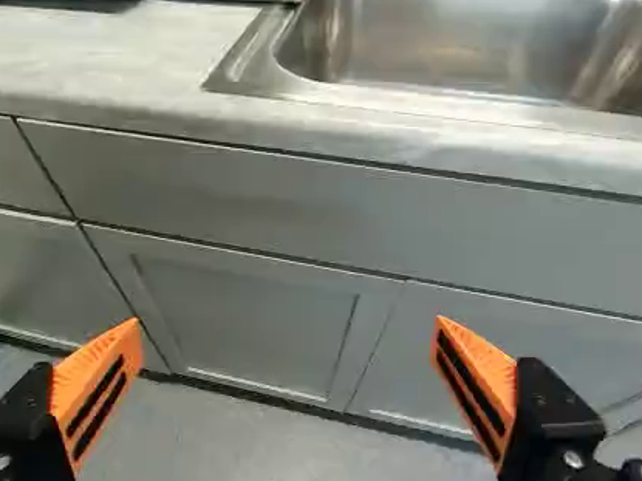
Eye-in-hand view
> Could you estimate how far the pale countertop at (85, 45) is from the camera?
The pale countertop at (85, 45) sits about 39.9 cm away.
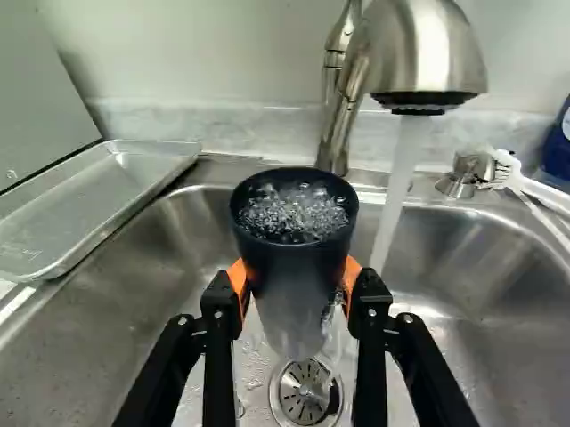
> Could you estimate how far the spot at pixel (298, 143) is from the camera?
The spot at pixel (298, 143) sits about 41.4 cm away.
